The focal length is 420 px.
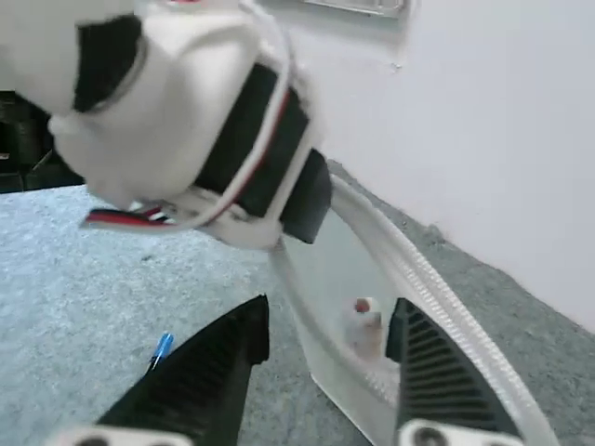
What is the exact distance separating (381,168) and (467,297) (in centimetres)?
28.1

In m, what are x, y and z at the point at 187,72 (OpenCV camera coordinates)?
(-0.028, -0.036, 0.099)

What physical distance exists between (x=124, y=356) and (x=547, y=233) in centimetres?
46.3

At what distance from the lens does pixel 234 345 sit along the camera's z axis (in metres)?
0.104

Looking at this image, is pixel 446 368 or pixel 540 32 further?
pixel 540 32

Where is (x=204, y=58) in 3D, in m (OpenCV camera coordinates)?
(-0.024, -0.039, 0.100)

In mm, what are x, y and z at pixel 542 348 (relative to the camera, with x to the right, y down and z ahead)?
(238, 126, 424)

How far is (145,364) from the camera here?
0.341 meters

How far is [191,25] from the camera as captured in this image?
0.329 ft

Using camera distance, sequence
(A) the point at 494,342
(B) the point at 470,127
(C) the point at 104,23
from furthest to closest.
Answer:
(B) the point at 470,127
(A) the point at 494,342
(C) the point at 104,23

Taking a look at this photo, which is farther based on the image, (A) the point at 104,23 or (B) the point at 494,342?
(B) the point at 494,342

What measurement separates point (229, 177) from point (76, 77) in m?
0.038

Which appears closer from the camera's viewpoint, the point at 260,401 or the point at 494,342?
the point at 260,401

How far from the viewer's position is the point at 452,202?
589mm

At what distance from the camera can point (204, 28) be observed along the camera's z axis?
0.327 ft

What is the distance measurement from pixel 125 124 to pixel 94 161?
0.047 ft

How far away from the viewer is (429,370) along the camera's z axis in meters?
0.096

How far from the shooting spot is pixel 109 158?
0.341 feet

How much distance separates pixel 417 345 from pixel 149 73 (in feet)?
0.301

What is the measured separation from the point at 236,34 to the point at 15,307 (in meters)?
0.392

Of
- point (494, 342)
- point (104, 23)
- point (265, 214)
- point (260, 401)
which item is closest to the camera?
point (104, 23)

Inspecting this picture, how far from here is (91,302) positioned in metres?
0.395

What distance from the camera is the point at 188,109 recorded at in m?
0.099
